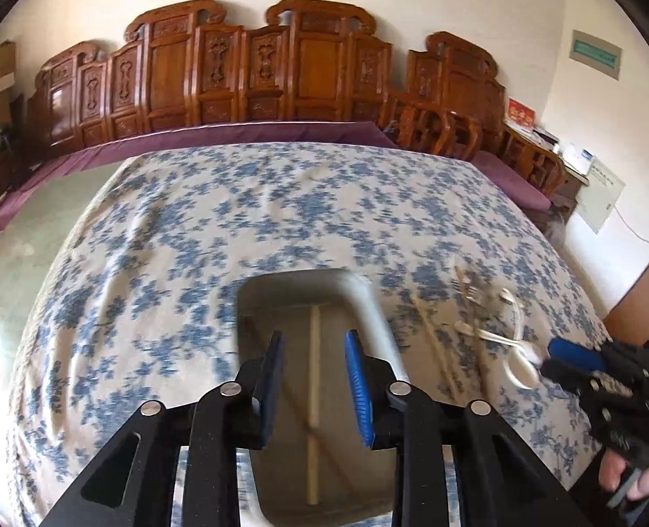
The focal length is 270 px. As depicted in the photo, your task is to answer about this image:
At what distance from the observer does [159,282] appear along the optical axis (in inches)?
10.88

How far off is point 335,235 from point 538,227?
1284mm

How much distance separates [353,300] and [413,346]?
0.082 m

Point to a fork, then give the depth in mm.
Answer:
(470,291), 315 mm

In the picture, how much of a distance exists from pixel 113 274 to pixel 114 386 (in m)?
0.148

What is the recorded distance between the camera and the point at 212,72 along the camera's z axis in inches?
35.96

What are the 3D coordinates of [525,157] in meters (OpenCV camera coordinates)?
(1.126, -0.600, 1.100)

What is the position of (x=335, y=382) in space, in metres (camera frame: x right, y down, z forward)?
(0.011, 0.107, 0.226)

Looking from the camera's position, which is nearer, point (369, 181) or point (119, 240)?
point (119, 240)

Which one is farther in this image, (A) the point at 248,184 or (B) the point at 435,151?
(B) the point at 435,151

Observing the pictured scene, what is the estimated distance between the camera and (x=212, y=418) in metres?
0.061

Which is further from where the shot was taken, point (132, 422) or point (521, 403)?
point (521, 403)

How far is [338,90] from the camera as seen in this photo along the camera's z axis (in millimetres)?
1074

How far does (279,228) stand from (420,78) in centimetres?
129.3

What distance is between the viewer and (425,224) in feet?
1.388

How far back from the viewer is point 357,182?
0.495 m

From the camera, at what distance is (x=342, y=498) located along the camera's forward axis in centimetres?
15.1

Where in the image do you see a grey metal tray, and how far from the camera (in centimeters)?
(373,319), 23.5 centimeters

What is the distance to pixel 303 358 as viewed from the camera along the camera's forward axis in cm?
24.0
